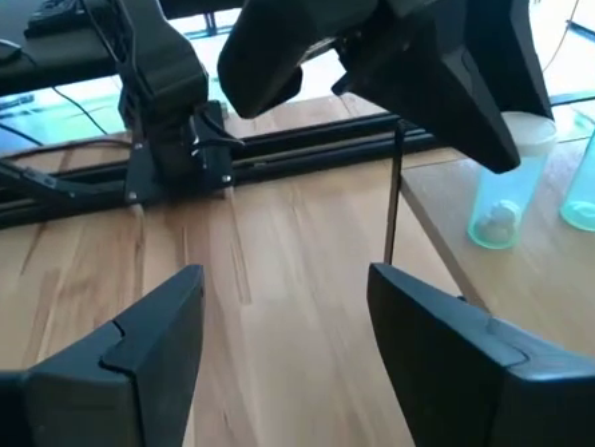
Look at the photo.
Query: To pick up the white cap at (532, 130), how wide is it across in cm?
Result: around 1.7cm
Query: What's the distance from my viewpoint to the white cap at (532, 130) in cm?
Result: around 17.7cm
